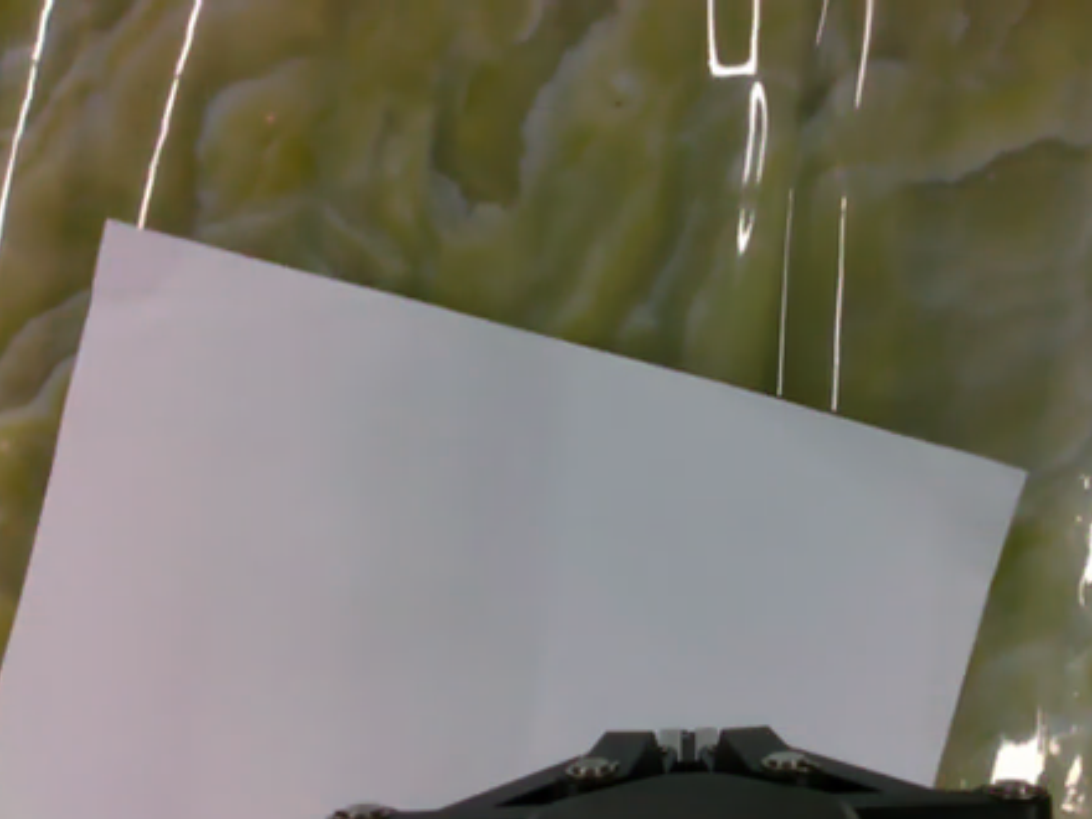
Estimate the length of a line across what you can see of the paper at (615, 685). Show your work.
Actual size ≈ 30.0 cm
Endpoints: (39, 533), (934, 770)
Apparent size = √((934 − 39)² + (770 − 533)²) = 926 px
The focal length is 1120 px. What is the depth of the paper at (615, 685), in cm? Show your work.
Depth = focal length × actual size / apparent size = 1120 × 30.0 / 926 = 36.3 cm
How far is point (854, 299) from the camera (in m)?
0.348
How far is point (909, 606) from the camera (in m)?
0.345
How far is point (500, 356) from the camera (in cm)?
35.7
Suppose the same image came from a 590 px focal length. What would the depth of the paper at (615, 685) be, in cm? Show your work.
Depth = focal length × actual size / apparent size = 590 × 30.0 / 926 = 19.1 cm
